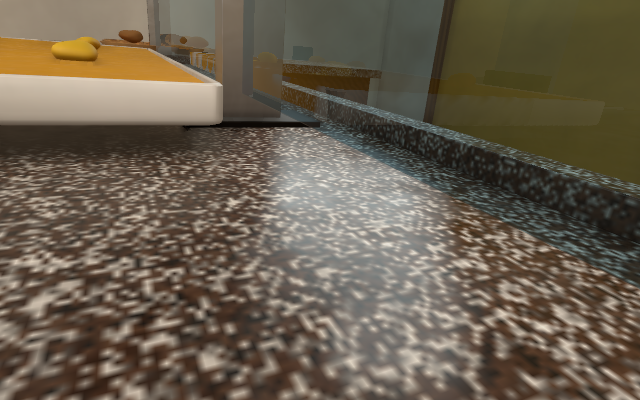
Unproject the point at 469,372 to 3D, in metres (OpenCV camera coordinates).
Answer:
(0.064, 0.074, 0.167)

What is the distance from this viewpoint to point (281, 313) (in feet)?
0.634

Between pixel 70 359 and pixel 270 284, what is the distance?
0.095m

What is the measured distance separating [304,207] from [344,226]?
0.147 feet

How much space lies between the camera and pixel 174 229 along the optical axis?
0.879 ft

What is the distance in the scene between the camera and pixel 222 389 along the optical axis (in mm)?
148

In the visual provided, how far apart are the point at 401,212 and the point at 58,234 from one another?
0.250 meters

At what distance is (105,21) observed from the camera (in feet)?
9.119

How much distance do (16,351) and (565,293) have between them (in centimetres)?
27.9

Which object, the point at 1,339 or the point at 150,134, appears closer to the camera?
the point at 1,339

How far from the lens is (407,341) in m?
0.182

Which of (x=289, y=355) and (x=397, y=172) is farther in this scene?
(x=397, y=172)

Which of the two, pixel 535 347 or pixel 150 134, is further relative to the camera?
pixel 150 134

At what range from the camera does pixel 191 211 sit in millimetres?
298

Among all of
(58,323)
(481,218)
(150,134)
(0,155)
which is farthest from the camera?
(150,134)

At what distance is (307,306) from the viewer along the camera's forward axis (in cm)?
20.0

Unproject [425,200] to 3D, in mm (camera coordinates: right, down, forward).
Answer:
(99, 0, 368)

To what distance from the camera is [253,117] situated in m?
0.650

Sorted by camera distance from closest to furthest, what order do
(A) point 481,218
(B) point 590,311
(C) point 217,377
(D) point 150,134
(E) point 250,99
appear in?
(C) point 217,377 < (B) point 590,311 < (A) point 481,218 < (D) point 150,134 < (E) point 250,99

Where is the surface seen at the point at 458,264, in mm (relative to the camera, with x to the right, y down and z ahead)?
(91, 42, 256)

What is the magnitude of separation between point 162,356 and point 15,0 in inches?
131.30

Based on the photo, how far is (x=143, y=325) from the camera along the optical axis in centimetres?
17.7

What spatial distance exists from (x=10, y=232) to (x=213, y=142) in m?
0.285
